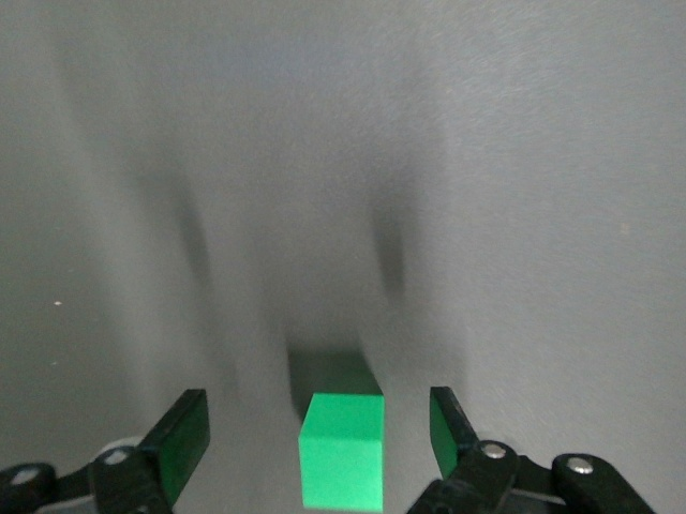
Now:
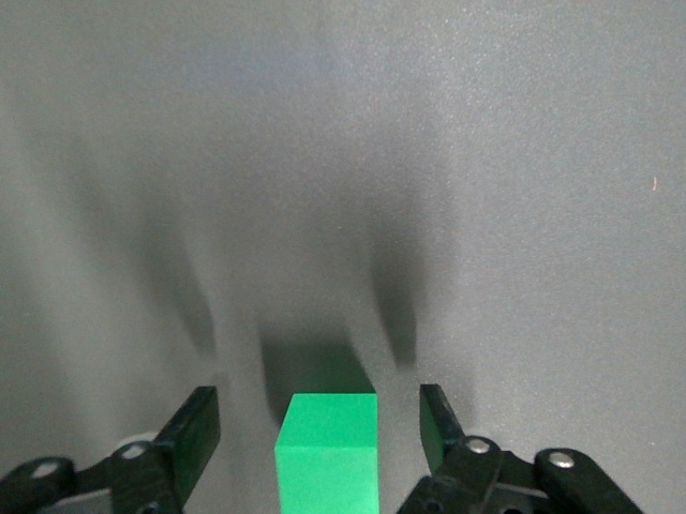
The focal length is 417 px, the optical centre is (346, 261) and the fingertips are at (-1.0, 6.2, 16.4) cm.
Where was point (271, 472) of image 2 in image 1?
[295, 459]
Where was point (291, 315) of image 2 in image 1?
[313, 327]
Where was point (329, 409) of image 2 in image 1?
[343, 407]
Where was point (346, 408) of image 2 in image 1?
[357, 407]
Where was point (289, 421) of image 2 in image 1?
[310, 416]
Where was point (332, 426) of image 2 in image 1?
[345, 422]
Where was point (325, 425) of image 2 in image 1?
[339, 421]
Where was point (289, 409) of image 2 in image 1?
[310, 406]
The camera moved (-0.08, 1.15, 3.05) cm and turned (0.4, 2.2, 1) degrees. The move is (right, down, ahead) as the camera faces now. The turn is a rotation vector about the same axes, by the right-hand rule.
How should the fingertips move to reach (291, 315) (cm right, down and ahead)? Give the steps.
In image 1: (313, 327)
Lens distortion: small
Corrected for the turn = (313, 327) rotated by (-0.4, -2.2, -1) degrees = (298, 331)
Parallax in y = 331 - 315 = 16 px
Pixels from centre = 331 - 261 = 70 px
Depth = (focal length · move down - pixels from centre · move ahead) / parallax = (417 · 1.15 - 70 · 3.05) / 16 = (479.55 - 213.5) / 16 = 266.05 / 16 = 16.6 cm
Right of the camera = (x - centre x) · depth / focal length = (291 - 346) · 16.6 / 417 = -2.2 cm
Down from the camera = (y - centre y) · depth / focal length = (315 - 261) · 16.6 / 417 = 2.1 cm
Offset = (right, down, depth) - fingertips = (-2.2, 2.1, 16.6) - (-1.0, 6.2, 16.4) = (-1.2, -4.1, 0.2) cm
Would the fingertips close on that exact spot? no
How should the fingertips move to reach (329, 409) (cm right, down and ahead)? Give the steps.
In image 1: (343, 407)
Lens distortion: small
Corrected for the turn = (343, 407) rotated by (-0.4, -2.2, -1) degrees = (330, 411)
Parallax in y = 411 - 409 = 2 px, too small to triangulate
Estimated depth ≈ 15.8 cm
Right of the camera = (x - centre x) · depth / focal length = (329 - 346) · 15.8 / 417 = -0.6 cm
Down from the camera = (y - centre y) · depth / focal length = (409 - 261) · 15.8 / 417 = 5.6 cm
Offset = (right, down, depth) - fingertips = (-0.6, 5.6, 15.8) - (-1.0, 6.2, 16.4) = (0.4, -0.6, -0.6) cm
Would the fingertips close on that exact spot? yes
